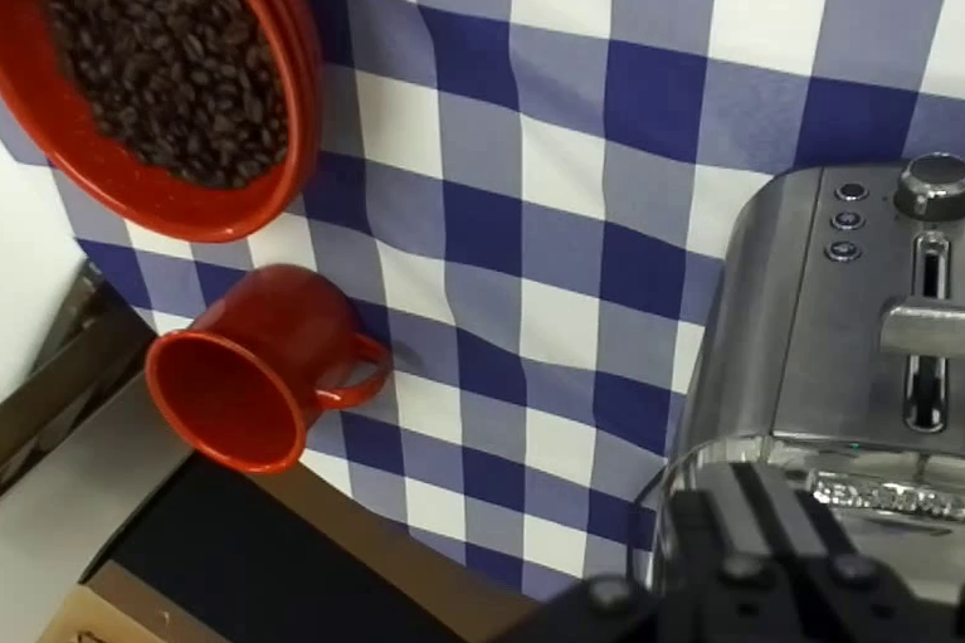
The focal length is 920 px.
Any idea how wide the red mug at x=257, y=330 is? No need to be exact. 78 mm
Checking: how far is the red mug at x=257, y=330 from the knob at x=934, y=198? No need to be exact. 315 mm
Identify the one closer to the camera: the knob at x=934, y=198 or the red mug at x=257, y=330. The knob
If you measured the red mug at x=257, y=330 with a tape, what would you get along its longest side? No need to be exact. 115 mm
